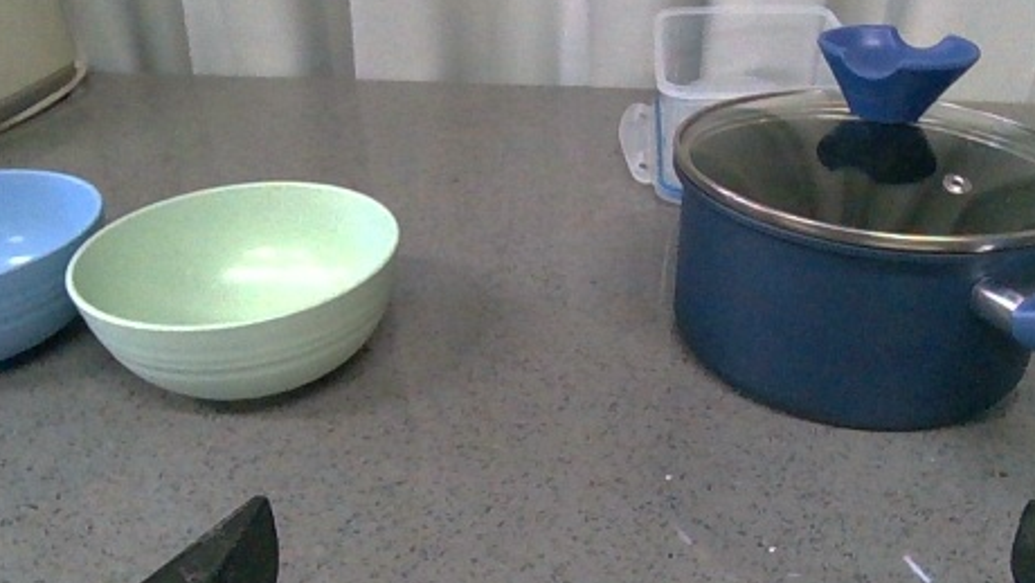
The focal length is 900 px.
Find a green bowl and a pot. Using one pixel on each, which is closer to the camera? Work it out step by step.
Green bowl: at (230, 293), depth ≈ 44.0 cm
Pot: at (876, 241), depth ≈ 31.6 cm
Depths: 31.6 < 44.0
Answer: pot
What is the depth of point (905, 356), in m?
0.343
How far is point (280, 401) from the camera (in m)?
0.386
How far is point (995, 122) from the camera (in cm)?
40.4
